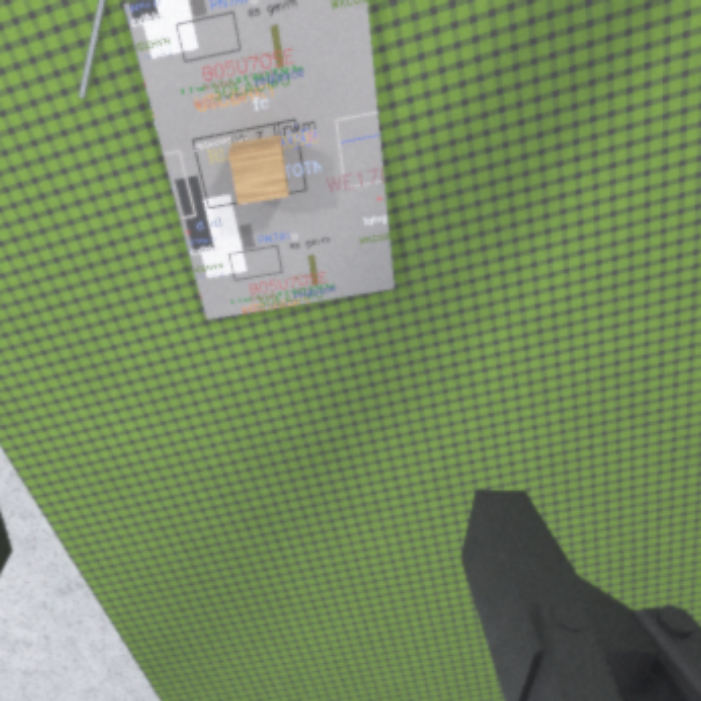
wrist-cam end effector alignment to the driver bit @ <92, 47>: 10.9 centimetres to the left; 6.4 centimetres up
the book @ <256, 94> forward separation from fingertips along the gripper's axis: 32.7 centimetres
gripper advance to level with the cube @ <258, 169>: 29.6 centimetres
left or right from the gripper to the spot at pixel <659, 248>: right
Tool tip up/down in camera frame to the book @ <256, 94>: up
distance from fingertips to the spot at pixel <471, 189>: 36.3 centimetres
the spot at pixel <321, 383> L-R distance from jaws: 3.7 centimetres to the right
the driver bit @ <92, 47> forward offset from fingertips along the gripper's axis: 33.4 centimetres
